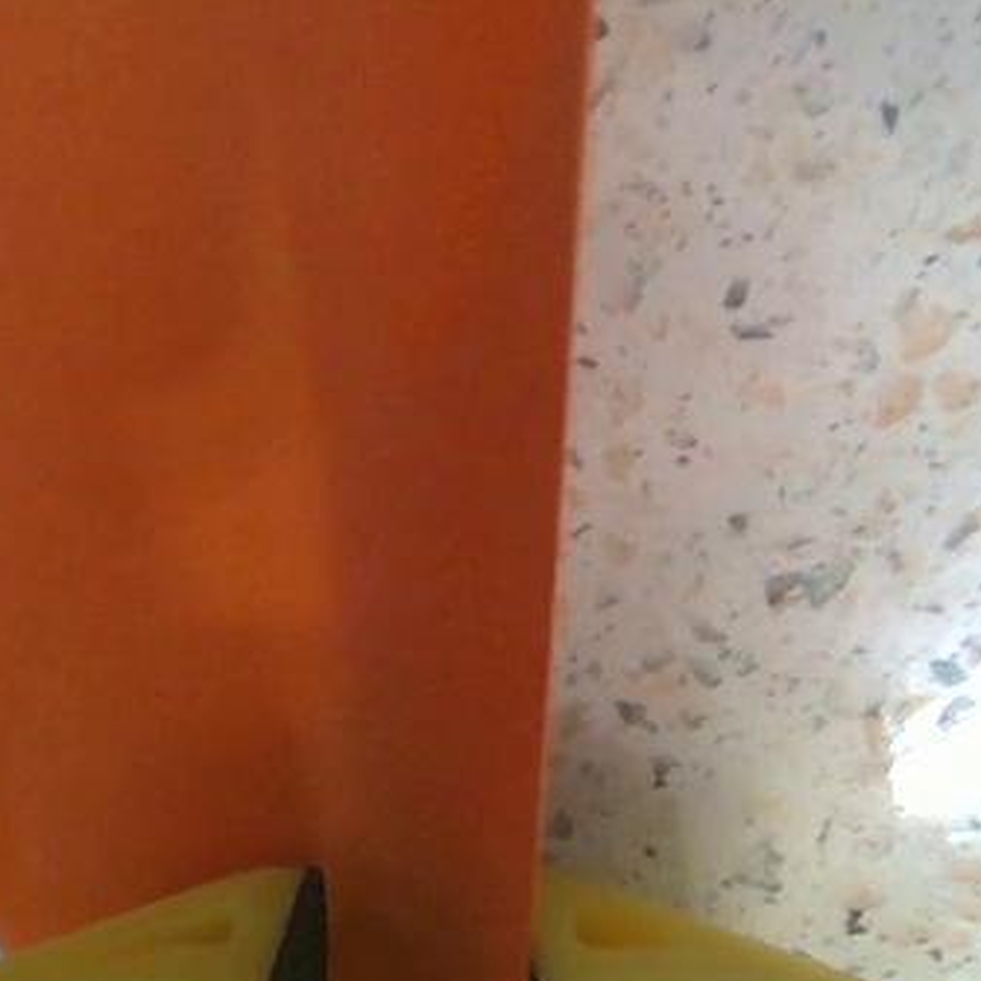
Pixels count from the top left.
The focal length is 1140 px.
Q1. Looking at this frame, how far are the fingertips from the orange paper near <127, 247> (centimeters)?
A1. 5.9cm

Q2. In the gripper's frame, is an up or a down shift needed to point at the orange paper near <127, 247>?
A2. up

